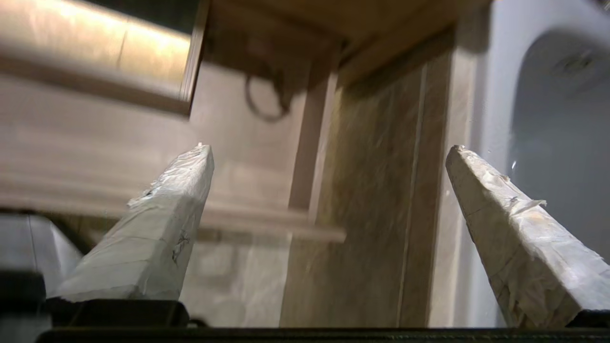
measured depth of the spot at (102, 211): 15.4 in.
the stone floor located at (371, 200) z distance from camera: 24.1 in.
the spot at (417, 186) or the spot at (309, 147) farther away: The spot at (309, 147).
the spot at (2, 51)-the spot at (496, 27) closer to camera: The spot at (2, 51).
viewer distance to the spot at (256, 25): 23.6 in.
dist the stone floor located at (371, 200) to the spot at (496, 27): 14.3 in.
the spot at (256, 25) distance from the spot at (2, 51): 15.2 in.
